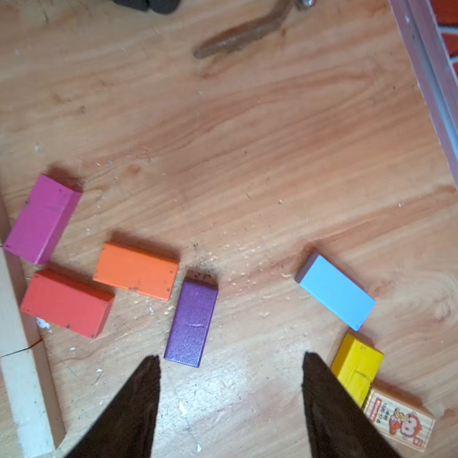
Prompt: Distance-wise, which is closer to the fingertips: the purple block at (31,242) or the orange block at (128,268)?
Response: the orange block

Prompt: How distant is the wooden block at (60,300) from the gripper fingertips?
Response: 17.5 cm

